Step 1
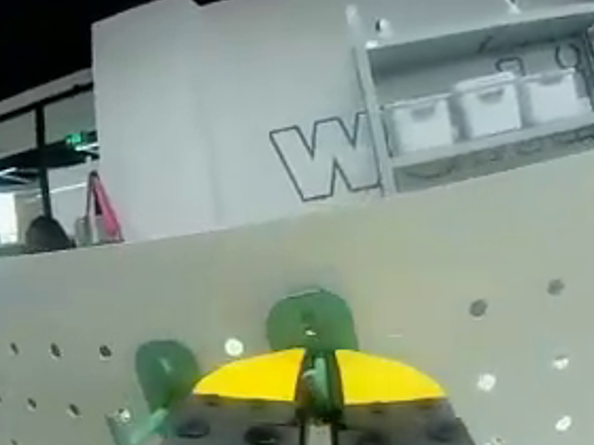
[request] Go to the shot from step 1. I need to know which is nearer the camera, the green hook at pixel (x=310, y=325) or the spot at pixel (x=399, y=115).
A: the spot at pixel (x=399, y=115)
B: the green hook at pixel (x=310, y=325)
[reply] B
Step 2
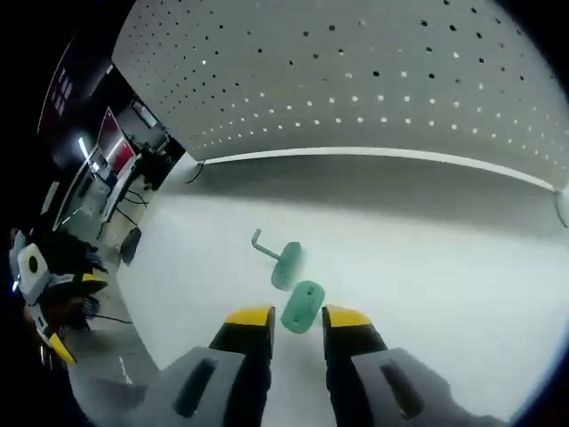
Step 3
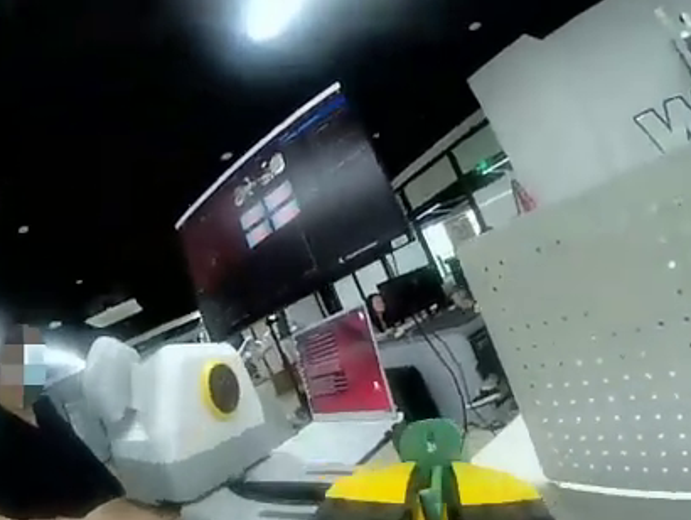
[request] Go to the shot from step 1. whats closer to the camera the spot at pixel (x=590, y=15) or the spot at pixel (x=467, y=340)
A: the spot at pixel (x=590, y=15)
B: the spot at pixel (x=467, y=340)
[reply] B
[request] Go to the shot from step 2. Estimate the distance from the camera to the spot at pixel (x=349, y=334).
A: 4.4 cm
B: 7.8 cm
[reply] B
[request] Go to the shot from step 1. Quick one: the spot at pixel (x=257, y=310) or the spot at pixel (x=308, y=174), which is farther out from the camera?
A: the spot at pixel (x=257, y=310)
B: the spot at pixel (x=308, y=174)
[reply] B
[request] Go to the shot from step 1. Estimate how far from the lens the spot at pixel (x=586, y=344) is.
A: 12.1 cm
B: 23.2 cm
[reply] A
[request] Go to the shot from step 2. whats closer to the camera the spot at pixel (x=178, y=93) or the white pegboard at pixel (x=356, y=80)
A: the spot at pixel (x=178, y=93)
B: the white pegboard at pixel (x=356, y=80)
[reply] B
